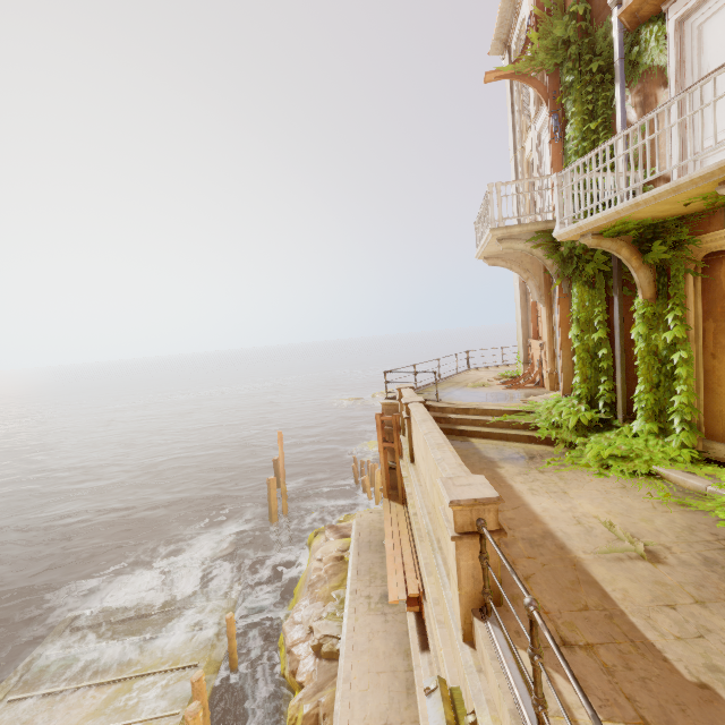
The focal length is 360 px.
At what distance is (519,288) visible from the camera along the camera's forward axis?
13969mm

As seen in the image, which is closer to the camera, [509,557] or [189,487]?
[509,557]

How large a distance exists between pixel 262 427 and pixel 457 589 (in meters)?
47.8

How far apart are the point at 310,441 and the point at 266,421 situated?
14.4 m

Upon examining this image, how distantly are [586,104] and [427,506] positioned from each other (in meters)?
9.48

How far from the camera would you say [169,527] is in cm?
2352

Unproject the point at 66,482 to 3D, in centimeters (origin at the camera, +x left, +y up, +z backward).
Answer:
(2796, -1128, -3422)

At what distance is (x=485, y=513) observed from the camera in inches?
145

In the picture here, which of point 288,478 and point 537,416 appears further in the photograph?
point 288,478

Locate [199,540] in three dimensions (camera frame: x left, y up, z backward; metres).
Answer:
(9.50, -10.43, -21.19)

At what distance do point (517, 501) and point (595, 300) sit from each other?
205 inches

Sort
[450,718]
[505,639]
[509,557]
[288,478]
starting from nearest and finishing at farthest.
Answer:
[505,639] → [450,718] → [509,557] → [288,478]

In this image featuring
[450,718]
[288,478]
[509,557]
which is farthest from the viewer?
[288,478]

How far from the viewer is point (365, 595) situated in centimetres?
1044

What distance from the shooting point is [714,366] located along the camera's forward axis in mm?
6359

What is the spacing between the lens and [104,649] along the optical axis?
515 inches

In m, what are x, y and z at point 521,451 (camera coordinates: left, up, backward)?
(-3.57, -1.99, -8.12)

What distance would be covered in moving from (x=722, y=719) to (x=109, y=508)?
34.0m

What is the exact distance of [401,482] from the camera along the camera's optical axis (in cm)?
1210

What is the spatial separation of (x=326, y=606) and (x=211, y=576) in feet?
28.0

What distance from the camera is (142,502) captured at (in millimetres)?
27875

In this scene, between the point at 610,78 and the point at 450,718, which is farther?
the point at 610,78

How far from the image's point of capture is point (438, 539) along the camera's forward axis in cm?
564
